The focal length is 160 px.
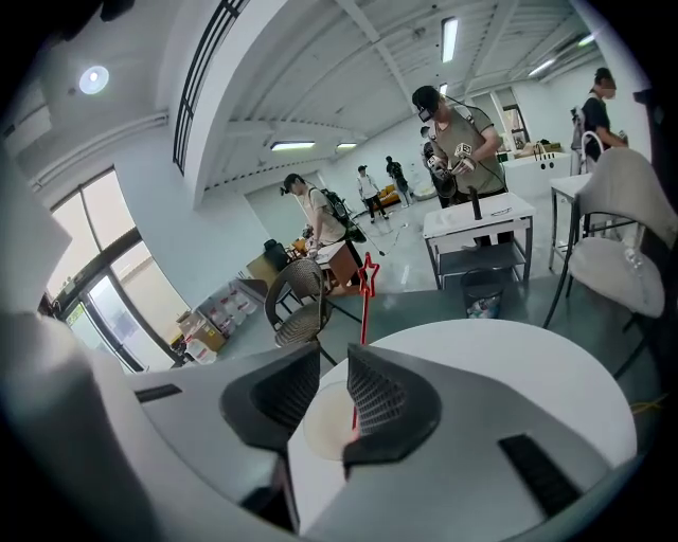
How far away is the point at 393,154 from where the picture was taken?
4.499 meters

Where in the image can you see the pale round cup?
(329, 422)

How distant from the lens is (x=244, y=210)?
11.601 ft

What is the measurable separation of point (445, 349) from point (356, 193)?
5.812m

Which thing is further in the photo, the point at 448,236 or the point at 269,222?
the point at 269,222

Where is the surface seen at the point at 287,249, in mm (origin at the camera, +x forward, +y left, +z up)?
(4096, 1308, 442)

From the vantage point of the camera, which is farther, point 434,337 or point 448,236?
point 448,236

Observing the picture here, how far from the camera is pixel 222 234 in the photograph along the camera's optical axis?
310.8 centimetres

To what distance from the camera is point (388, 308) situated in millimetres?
1263

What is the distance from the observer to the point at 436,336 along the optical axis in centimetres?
23.9

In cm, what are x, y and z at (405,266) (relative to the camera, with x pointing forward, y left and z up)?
(214.7, -95.4, -0.3)

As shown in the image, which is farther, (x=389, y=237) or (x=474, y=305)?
(x=389, y=237)

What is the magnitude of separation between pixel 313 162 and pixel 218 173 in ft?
12.550

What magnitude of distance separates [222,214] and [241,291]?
2816 mm

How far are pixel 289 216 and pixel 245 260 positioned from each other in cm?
191.4

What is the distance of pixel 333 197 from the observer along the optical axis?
6.122ft

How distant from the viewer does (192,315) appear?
212.7cm

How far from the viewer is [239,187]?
347.9 cm
